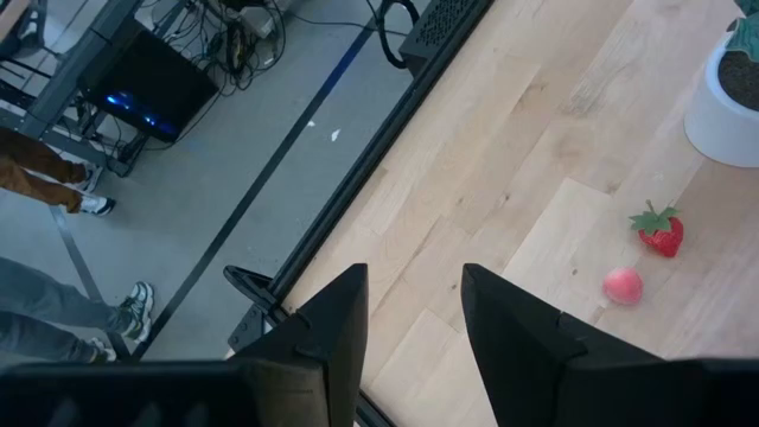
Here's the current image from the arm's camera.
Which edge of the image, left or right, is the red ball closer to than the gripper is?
right
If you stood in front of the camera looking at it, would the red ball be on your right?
no
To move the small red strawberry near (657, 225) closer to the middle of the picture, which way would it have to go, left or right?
left
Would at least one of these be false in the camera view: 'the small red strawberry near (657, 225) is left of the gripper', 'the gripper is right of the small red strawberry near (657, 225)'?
yes
